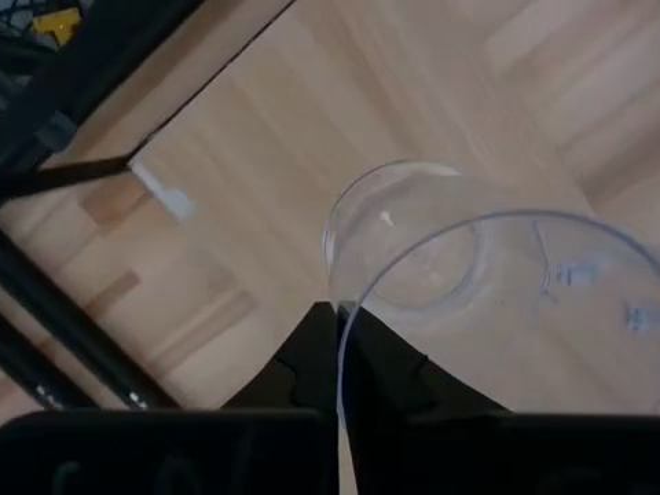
From where this photo was taken, how far away is the spot at [607, 57] in inches? Roughly is fine.
12 inches from the camera.
Let me know the depth of the spot at [319, 191]. Give it in inches. Roughly is fine.
The spot at [319, 191] sits about 11 inches away.
Find the real distance, not the image one, between the spot at [319, 191] and the spot at [318, 146]. Give it in inches. Roughly is fine.
Just about 1 inch.
How much distance separates the camera from the spot at [80, 285] in inches? Roughly is fine.
I'd say 13 inches.
How long would a straight line from the spot at [607, 57] to the spot at [80, 285] be in inches? Roughly is fine.
Looks like 16 inches.
Find the distance between the spot at [633, 197] and the camera. Give it in inches. Roughly is fine.
13 inches from the camera.
How far back from the lens is the spot at [318, 146] in inches? Roughly is fine.
Estimated at 10 inches.
